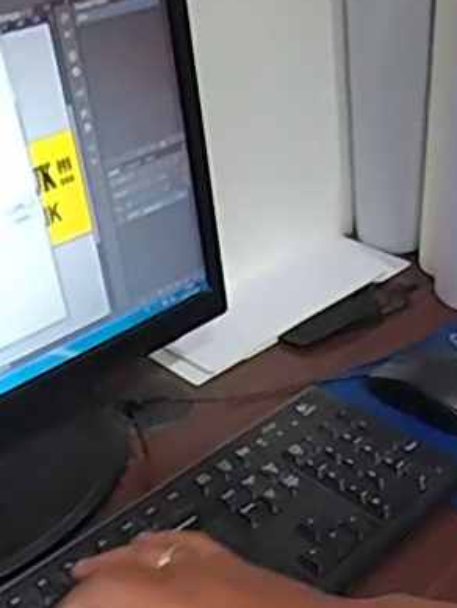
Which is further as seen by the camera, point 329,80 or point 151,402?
point 329,80

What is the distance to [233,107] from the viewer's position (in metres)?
0.97

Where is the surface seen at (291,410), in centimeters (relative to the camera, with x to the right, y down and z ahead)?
(4.8, 8.0, 66.5)

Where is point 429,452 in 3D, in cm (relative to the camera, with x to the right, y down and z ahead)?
(14.0, 10.4, 61.1)

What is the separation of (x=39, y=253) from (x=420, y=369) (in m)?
0.30

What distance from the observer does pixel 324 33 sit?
0.86m

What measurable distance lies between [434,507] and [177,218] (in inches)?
10.37

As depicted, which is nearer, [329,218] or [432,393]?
[432,393]

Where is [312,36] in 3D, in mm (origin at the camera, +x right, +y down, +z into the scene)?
(79, -247, 867)

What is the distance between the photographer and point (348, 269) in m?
0.97

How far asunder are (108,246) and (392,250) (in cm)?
40.7

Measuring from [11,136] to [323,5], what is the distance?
1.349 ft

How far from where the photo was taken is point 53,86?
54.2cm

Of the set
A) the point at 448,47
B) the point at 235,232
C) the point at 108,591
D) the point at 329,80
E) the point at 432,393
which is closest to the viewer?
the point at 108,591

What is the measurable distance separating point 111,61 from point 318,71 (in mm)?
363

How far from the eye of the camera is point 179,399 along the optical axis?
0.72 meters

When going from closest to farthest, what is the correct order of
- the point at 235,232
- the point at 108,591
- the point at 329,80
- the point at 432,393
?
the point at 108,591 < the point at 432,393 < the point at 329,80 < the point at 235,232

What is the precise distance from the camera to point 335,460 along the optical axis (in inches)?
24.12

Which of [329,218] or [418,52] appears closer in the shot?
[418,52]

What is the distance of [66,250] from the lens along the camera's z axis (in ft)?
1.90

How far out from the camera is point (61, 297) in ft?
1.92

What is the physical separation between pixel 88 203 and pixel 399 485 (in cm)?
27.3

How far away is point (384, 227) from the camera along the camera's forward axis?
919 millimetres
